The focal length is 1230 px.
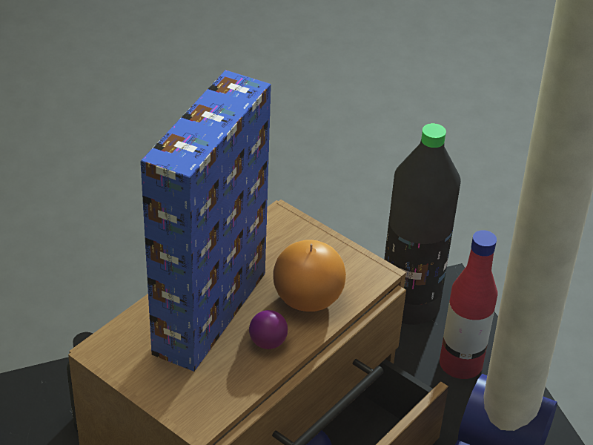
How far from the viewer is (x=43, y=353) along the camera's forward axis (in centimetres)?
272.5

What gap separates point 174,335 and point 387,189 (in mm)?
1927

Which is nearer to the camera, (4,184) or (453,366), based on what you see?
(453,366)

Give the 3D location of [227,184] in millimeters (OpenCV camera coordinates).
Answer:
(-71, -39, 1255)

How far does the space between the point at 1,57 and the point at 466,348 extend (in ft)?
7.65

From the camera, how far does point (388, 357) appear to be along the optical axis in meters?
1.57

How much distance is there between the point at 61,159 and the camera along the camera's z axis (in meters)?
3.24

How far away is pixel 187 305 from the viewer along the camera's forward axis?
1.28m

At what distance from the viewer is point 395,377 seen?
61.16 inches

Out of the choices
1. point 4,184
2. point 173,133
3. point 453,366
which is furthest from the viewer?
point 4,184

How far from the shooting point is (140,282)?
2905 millimetres

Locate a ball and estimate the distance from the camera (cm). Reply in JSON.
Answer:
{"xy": [268, 329], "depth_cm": 134.3}

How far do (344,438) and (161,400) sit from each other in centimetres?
33.9

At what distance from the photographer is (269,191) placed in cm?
317.3

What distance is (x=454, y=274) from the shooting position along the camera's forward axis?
1.82 metres

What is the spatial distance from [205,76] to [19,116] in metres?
0.55

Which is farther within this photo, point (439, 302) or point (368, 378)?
point (439, 302)

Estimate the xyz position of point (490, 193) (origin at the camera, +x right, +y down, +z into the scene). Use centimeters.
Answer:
(50.6, -7.5, 320.2)
